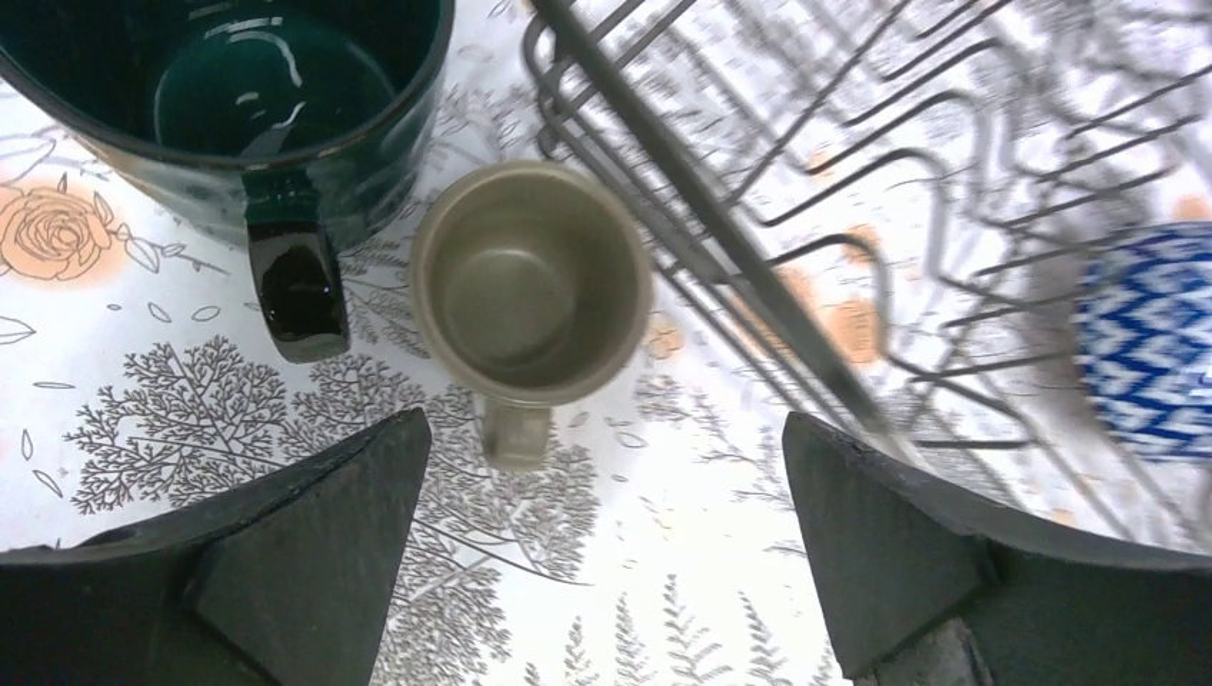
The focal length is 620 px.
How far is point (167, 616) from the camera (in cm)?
6.3
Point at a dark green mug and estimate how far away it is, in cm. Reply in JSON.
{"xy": [250, 103], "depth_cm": 19.1}
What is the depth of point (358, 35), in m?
0.191
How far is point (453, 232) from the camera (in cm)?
17.5
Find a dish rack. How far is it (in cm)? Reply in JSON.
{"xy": [1008, 110], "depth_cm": 30.8}
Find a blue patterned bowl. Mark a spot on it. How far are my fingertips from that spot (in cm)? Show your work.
Where the fingertips would meet: at (599, 427), depth ≈ 14.9 cm
Blue patterned bowl: at (1142, 317), depth ≈ 24.9 cm
Ahead = object depth - fingertip depth = 24.9 - 14.9 = 10.0 cm
Right of the fingertips ≈ 22.1 cm
Down from the fingertips ≈ -3.2 cm
Distance = √(ahead² + right² + down²) = √(10.0² + 22.1² + (-3.2)²) = 24.5 cm
